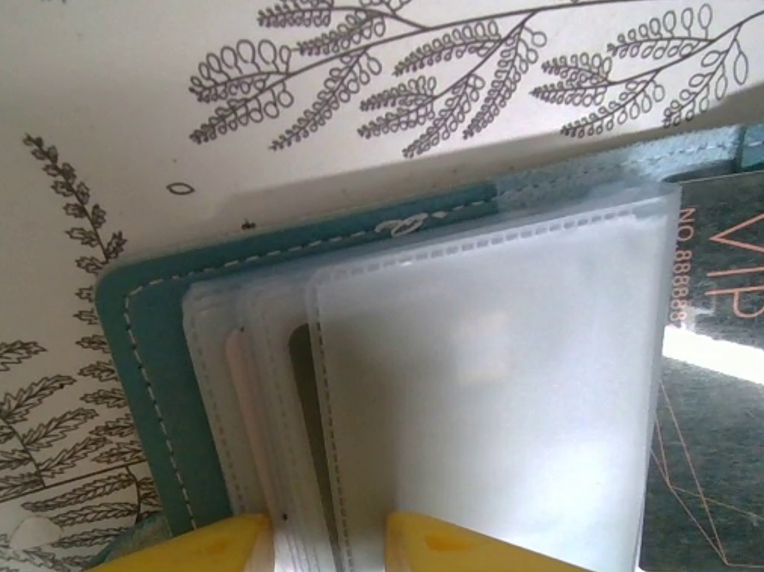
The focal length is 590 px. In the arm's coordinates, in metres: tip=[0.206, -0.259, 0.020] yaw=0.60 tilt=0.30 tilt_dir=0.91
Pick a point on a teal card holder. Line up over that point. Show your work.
Teal card holder: at (150, 369)
Spot straight below the gripper: (327, 539)
Gap right in the picture ~ -0.025 m
Gap up in the picture ~ 0.031 m
Picture right, in the arm's axes = (cos(yaw), sin(yaw)) = (cos(0.60), sin(0.60)) = (0.825, 0.565)
Picture up, in the arm's axes = (-sin(yaw), cos(yaw)) = (-0.565, 0.825)
Move = gap right * picture right + gap up * picture up = -0.025 * (0.825, 0.565) + 0.031 * (-0.565, 0.825) = (-0.038, 0.011) m
Target = tip + move = (0.206, -0.259) + (-0.038, 0.011) = (0.168, -0.248) m
Length of the move = sqrt((-0.038)**2 + 0.011**2) = 0.040 m
Lined up already (within 0.02 m)? 0.040 >= 0.02, so no
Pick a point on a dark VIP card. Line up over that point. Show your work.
Dark VIP card: at (730, 429)
Spot straight below the gripper: (327, 539)
Gap right in the picture ~ 0.075 m
Gap up in the picture ~ 0.008 m
Picture right, in the arm's axes = (cos(yaw), sin(yaw)) = (cos(0.60), sin(0.60)) = (0.825, 0.565)
Picture up, in the arm's axes = (-sin(yaw), cos(yaw)) = (-0.565, 0.825)
Move = gap right * picture right + gap up * picture up = 0.075 * (0.825, 0.565) + 0.008 * (-0.565, 0.825) = (0.057, 0.049) m
Target = tip + move = (0.206, -0.259) + (0.057, 0.049) = (0.263, -0.210) m
Length of the move = sqrt(0.057**2 + 0.049**2) = 0.075 m
Lined up already (within 0.02 m)? 0.075 >= 0.02, so no
